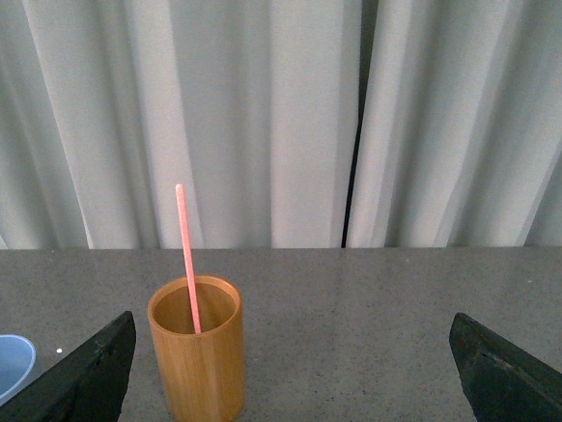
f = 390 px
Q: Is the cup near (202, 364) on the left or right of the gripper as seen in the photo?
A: left
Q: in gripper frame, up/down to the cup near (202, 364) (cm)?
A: 17.9 cm down
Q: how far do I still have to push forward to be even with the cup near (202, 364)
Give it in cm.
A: 14.4 cm
